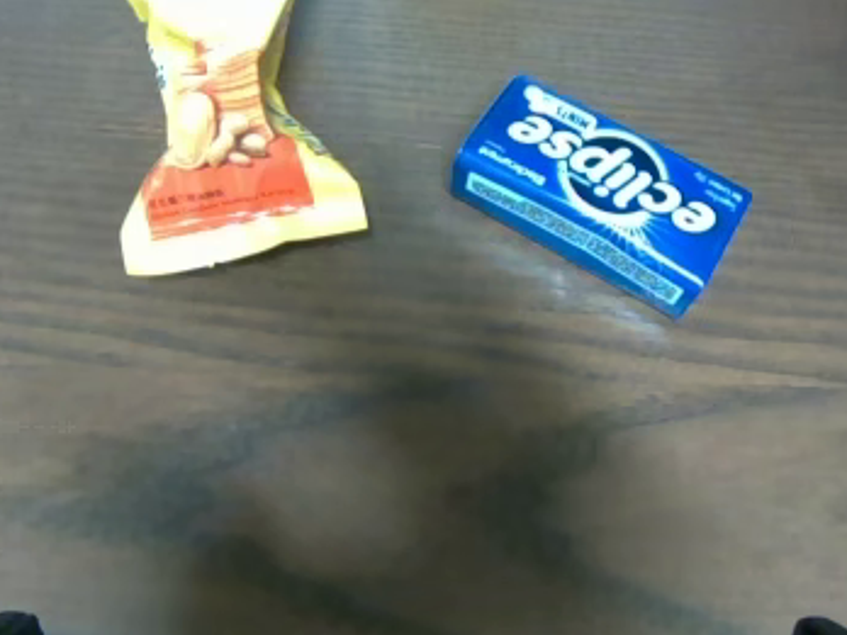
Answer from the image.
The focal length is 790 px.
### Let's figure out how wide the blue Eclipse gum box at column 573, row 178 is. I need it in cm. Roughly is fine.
approximately 4 centimeters

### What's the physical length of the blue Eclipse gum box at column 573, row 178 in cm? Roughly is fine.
approximately 7 centimeters

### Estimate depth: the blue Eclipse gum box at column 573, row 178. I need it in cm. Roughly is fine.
approximately 22 centimeters

